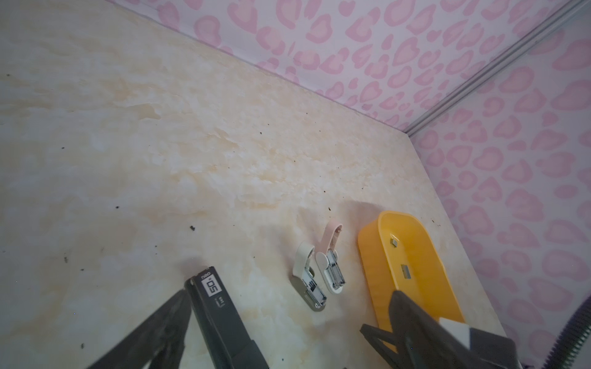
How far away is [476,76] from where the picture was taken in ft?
2.200

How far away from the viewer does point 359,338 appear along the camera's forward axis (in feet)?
1.042

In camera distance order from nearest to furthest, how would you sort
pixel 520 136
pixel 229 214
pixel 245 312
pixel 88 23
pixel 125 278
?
pixel 125 278 → pixel 245 312 → pixel 229 214 → pixel 88 23 → pixel 520 136

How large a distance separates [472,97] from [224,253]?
0.901m

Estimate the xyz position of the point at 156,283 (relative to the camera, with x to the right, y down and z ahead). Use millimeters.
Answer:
(-144, 102, 227)

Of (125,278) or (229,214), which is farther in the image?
(229,214)

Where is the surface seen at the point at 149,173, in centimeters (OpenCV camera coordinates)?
(-18.3, -1.3, 27.4)

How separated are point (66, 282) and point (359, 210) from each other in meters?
0.452

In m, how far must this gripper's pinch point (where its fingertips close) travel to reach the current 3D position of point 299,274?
0.201

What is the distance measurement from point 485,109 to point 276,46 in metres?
0.694

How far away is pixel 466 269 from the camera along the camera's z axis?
0.575 metres

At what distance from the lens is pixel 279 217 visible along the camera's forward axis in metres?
0.345

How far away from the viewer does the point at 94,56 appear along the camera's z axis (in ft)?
1.015

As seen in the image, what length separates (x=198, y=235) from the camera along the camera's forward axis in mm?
269

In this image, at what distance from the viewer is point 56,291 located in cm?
18.8

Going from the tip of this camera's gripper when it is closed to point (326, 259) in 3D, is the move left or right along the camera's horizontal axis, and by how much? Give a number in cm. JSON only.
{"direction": "right", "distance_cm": 6.1}

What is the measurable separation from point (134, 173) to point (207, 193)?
91mm

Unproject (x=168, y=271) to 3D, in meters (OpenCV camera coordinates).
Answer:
(-0.136, 0.094, 0.237)

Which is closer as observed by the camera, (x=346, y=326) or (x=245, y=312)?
(x=245, y=312)

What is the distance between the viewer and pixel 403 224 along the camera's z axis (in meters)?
0.441

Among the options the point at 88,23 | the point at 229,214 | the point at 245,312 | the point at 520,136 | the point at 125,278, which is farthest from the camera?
the point at 520,136

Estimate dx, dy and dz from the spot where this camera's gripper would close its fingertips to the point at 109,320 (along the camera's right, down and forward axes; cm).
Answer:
(-16.9, 7.1, 10.2)

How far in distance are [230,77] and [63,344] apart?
17.35 inches

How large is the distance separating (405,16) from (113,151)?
0.657 meters

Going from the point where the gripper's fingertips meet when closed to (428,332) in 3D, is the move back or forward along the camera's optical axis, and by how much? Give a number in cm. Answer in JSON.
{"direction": "back", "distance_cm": 2.6}

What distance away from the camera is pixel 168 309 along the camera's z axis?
0.081m

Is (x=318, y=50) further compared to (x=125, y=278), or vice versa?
(x=318, y=50)
